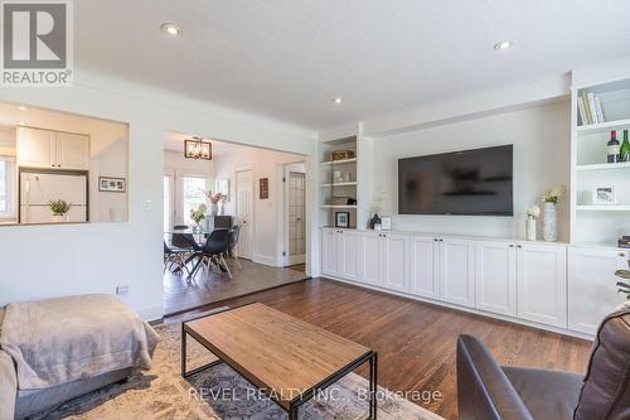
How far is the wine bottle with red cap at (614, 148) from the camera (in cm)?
257.1
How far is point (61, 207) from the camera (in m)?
3.324
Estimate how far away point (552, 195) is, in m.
2.913
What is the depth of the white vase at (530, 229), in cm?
300.0
